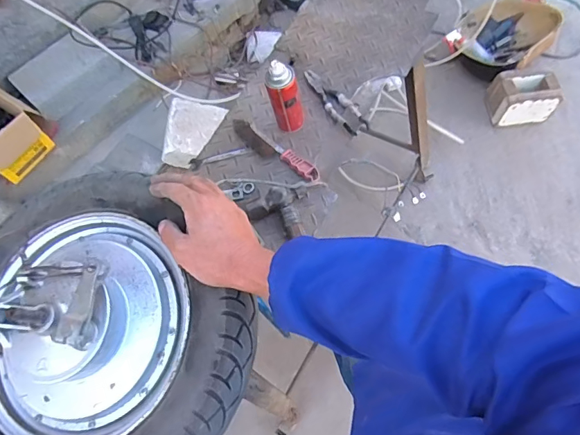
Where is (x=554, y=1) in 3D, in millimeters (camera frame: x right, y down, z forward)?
(1310, -1071, 2216)

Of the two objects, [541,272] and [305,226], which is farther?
[305,226]

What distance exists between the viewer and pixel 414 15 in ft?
3.465

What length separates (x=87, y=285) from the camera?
0.463 metres

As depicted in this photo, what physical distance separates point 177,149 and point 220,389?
1200 millimetres

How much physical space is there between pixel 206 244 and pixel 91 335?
15.2 centimetres

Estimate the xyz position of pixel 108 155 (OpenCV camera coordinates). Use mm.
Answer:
(-712, -243, 1747)

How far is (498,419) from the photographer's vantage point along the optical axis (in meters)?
0.295

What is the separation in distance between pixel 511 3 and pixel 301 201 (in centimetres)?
166.2

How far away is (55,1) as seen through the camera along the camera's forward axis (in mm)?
1769

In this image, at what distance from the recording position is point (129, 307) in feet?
1.683

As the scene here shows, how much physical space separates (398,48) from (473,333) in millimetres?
865

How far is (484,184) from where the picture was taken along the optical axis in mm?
1753

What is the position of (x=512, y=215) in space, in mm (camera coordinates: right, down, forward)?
(850, -9, 1704)

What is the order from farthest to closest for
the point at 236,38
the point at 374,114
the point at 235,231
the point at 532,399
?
the point at 236,38 > the point at 374,114 > the point at 235,231 > the point at 532,399

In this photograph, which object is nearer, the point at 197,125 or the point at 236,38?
the point at 197,125

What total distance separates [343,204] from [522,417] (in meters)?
1.489

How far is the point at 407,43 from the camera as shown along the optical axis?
1030 mm

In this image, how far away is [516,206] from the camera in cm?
172.0

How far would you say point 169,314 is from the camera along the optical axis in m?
0.515

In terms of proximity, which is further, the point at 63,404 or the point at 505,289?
the point at 63,404

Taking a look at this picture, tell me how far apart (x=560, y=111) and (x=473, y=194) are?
56.7 centimetres

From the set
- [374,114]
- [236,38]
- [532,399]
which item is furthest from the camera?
[236,38]
